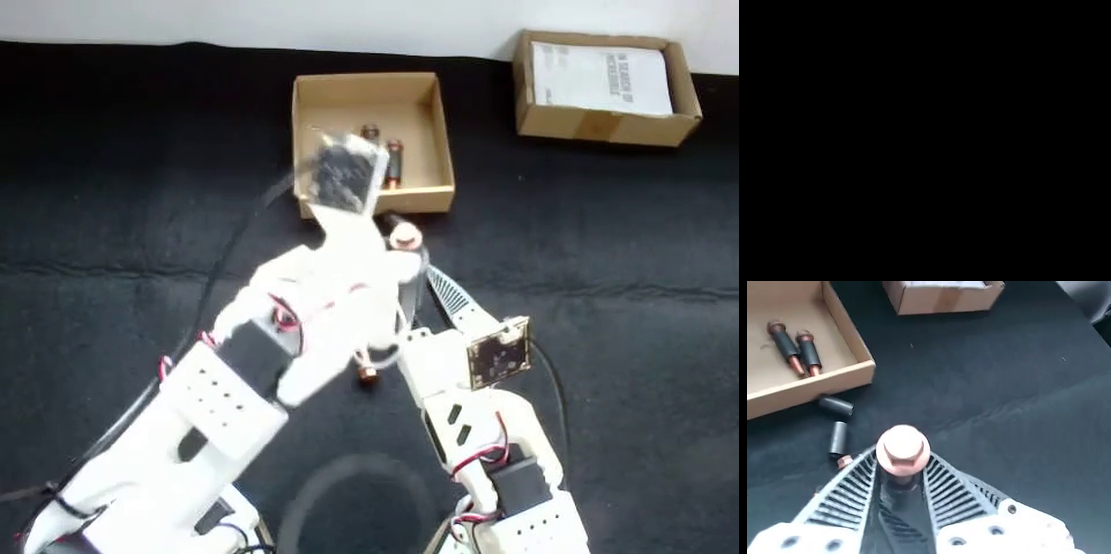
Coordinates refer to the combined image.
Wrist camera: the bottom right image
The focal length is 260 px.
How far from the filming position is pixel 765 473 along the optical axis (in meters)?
0.231

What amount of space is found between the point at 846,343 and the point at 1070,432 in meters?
0.391

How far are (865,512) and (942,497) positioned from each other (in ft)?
0.095

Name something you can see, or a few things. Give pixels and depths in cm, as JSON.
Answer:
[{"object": "copper bolt", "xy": [903, 446], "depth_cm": 11.5}]

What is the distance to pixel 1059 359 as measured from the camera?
0.530 m

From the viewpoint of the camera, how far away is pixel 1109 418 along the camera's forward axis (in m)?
0.518

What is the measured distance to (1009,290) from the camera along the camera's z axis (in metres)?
0.558

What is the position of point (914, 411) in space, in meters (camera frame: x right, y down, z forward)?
(-0.011, -0.004, 0.330)

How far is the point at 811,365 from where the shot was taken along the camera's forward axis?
0.279 metres

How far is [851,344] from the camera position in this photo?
0.316m

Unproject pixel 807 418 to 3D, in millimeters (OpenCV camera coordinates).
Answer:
(-119, 3, 268)

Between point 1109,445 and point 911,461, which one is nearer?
point 911,461

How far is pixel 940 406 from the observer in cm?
35.3

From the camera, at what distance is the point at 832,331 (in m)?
0.324

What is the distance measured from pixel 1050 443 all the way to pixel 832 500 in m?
0.403

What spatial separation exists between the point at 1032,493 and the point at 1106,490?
0.166 m

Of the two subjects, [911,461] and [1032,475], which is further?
[1032,475]

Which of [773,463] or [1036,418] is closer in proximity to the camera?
[773,463]
